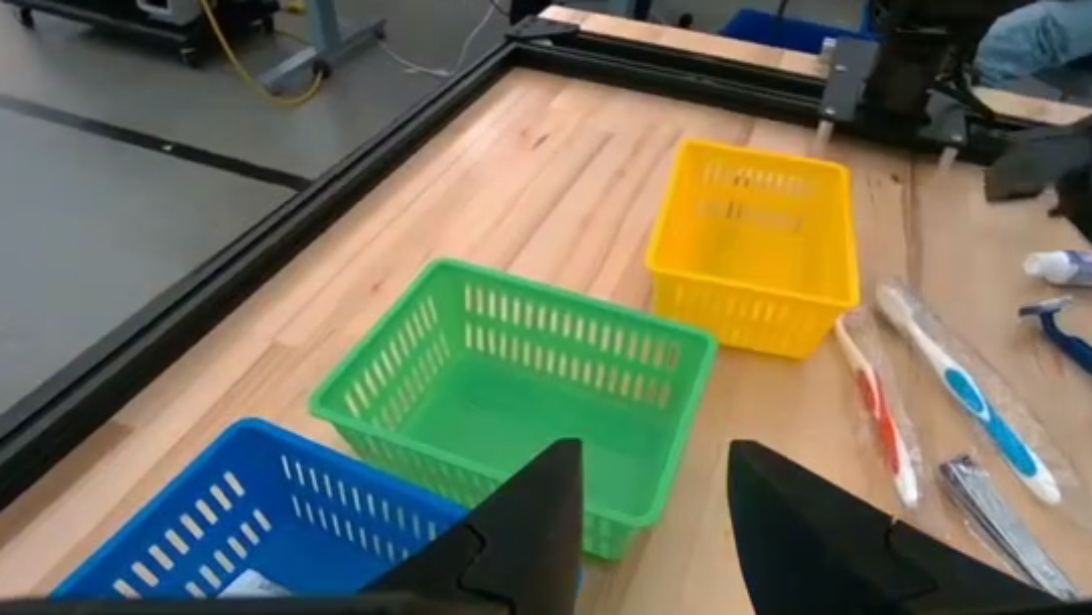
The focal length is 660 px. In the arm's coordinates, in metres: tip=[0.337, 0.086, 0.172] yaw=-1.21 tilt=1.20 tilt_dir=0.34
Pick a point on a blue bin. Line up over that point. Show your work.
Blue bin: pixel (283, 509)
Where the gripper would land: below the picture
Error right in the picture ≈ -0.137 m
Error up in the picture ≈ 0.096 m
Picture right, in the arm's axes = (cos(yaw), sin(yaw)) = (cos(-1.21), sin(-1.21)) = (0.353, -0.936)
Picture up, in the arm's axes = (-sin(yaw), cos(yaw)) = (0.936, 0.353)
Move = error right × picture right + error up × picture up = -0.137 × (0.353, -0.936) + 0.096 × (0.936, 0.353) = (0.041, 0.162) m
Goal = tip + move = (0.337, 0.086) + (0.041, 0.162) = (0.378, 0.248) m
Length of the move = √(0.041² + 0.162²) = 0.167 m
Lined up before the move (within 0.02 m)? 0.167 ≥ 0.02, so no
